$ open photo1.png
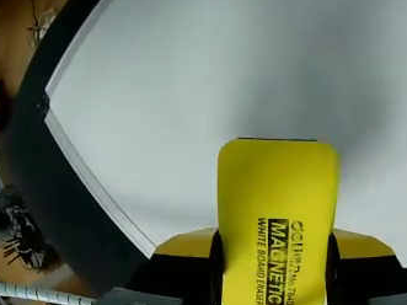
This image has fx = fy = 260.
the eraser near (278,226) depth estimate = 0.090 m
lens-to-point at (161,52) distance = 0.184 m
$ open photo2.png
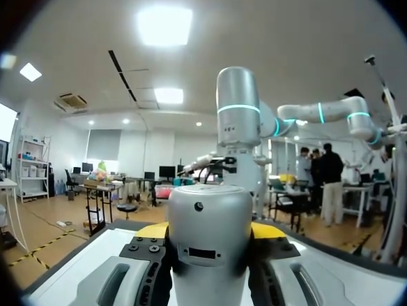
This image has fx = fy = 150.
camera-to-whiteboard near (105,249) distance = 0.245 m
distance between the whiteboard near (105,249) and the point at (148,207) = 3.853 m
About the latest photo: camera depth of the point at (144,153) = 4.715 m
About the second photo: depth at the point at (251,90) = 0.295 m
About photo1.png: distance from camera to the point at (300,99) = 0.155 m
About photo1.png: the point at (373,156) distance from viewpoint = 0.143 m
